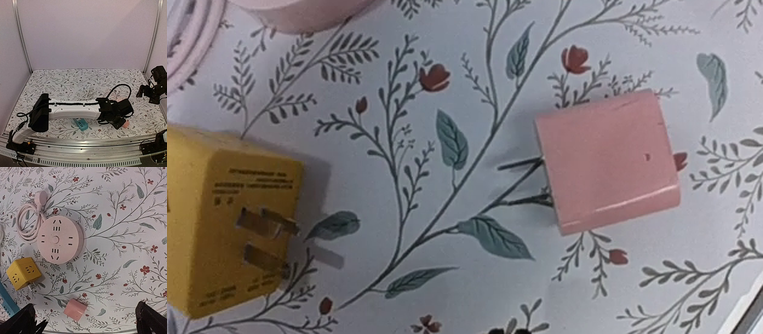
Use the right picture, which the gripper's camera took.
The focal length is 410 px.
<question>Would you mind estimating how wide the pink cube plug @ x=606, y=161 is?</question>
<answer>I'd say 4.1 cm.</answer>
<question>camera to the yellow cube adapter @ x=208, y=213 distance pls</question>
<answer>Depth: 10.4 cm.</answer>
